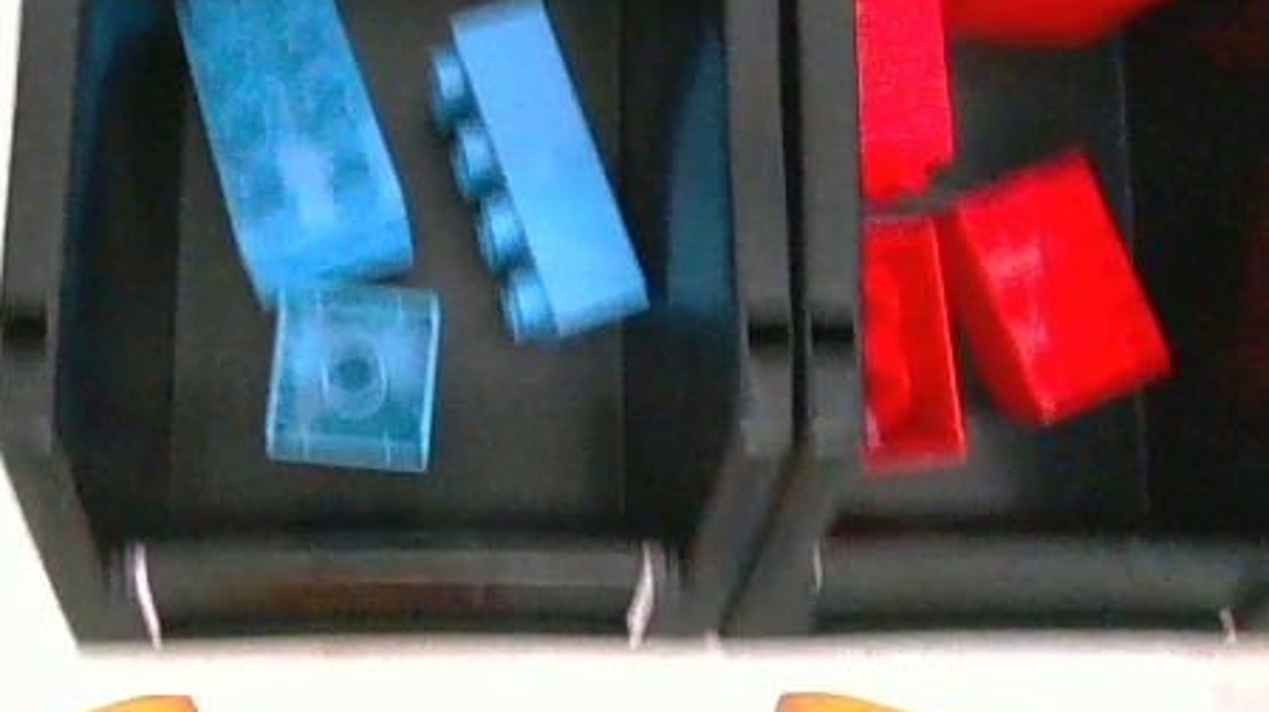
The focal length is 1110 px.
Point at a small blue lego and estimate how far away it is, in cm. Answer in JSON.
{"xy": [357, 346], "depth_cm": 22.3}
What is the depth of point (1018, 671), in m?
0.248
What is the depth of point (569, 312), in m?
0.215
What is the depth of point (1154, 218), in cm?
25.1
